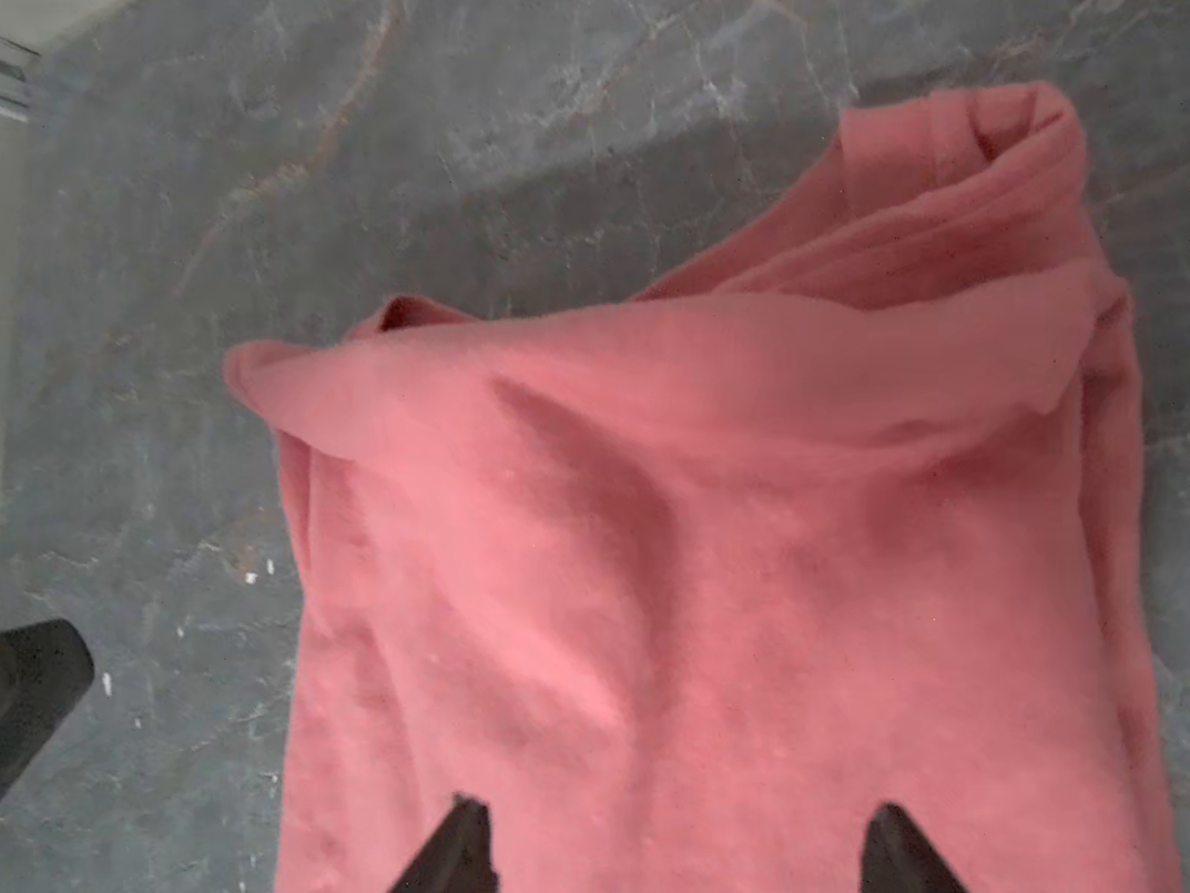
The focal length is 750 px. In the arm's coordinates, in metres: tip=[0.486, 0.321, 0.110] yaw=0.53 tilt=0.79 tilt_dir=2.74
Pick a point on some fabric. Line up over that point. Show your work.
Fabric: at (714, 540)
Where the gripper would land: (838, 721)
Gap right in the picture ≈ -0.025 m
Gap up in the picture ≈ 0.032 m
Picture right, in the arm's axes = (cos(yaw), sin(yaw)) = (cos(0.53), sin(0.53)) = (0.863, 0.506)
Picture up, in the arm's axes = (-sin(yaw), cos(yaw)) = (-0.506, 0.863)
Move = gap right × picture right + gap up × picture up = -0.025 × (0.863, 0.506) + 0.032 × (-0.506, 0.863) = (-0.038, 0.015) m
Goal = tip + move = (0.486, 0.321) + (-0.038, 0.015) = (0.448, 0.336) m
Length of the move = √((-0.038)² + 0.015²) = 0.041 m
Lined up before moving (within 0.02 m)? 0.041 ≥ 0.02, so no
